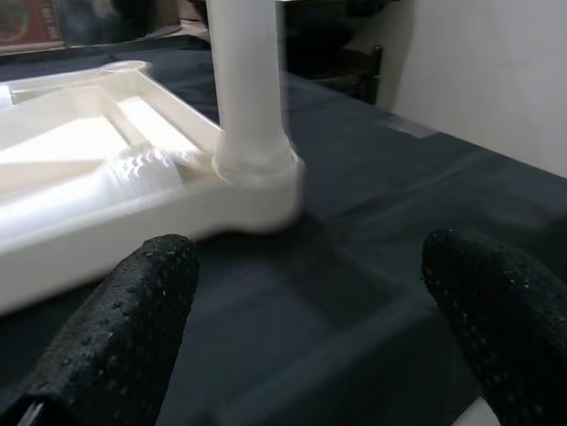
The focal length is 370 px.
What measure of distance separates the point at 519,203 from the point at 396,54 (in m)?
0.660

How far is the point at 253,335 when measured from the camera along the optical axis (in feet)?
0.667

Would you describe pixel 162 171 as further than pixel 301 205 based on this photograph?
No

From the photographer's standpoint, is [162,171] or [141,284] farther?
[162,171]

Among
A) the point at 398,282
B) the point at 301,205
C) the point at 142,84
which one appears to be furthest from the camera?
the point at 142,84

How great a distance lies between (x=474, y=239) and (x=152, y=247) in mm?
75

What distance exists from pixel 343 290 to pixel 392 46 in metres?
0.791

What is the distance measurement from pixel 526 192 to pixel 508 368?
0.308 meters

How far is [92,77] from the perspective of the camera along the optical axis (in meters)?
0.424

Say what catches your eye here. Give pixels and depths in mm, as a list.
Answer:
- socket [257, 178]: 252 mm

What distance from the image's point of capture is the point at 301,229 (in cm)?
27.7

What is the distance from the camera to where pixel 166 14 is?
34.50 inches

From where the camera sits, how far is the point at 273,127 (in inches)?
9.67

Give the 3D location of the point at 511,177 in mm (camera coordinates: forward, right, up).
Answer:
(343, 214, 33)

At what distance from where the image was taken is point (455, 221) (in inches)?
11.26

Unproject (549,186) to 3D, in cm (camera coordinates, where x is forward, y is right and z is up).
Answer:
(32.7, 23.8, 2.4)

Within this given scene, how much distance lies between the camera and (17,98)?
37.3 centimetres

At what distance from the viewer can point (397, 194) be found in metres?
0.321
